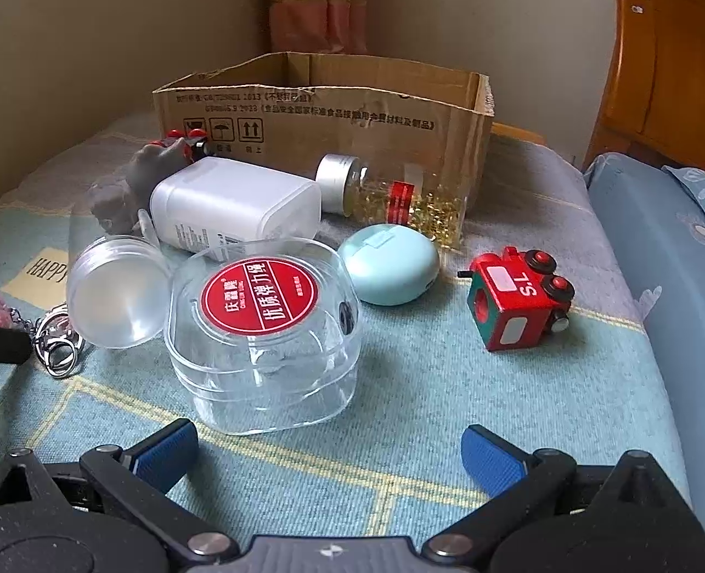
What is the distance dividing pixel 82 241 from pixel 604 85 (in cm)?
133.6

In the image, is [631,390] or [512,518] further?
[631,390]

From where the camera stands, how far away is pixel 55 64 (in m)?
0.370

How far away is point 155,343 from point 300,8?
91.1cm

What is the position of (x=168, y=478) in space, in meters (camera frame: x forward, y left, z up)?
(0.100, 0.053, -0.055)

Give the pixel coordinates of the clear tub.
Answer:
(263,339)

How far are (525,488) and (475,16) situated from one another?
1.274 m

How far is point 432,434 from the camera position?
0.500 ft

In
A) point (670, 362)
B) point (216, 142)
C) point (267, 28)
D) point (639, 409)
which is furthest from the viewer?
point (267, 28)

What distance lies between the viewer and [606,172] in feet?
2.827

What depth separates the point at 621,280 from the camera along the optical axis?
0.248m

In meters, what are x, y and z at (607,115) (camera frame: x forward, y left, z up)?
(0.872, -0.681, 0.477)

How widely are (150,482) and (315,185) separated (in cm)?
18.0

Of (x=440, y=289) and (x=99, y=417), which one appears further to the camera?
(x=440, y=289)

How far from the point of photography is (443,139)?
247 mm

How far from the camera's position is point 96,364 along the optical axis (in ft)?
0.543

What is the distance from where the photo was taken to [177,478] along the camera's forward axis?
0.346 feet

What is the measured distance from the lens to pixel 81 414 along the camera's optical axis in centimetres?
14.4
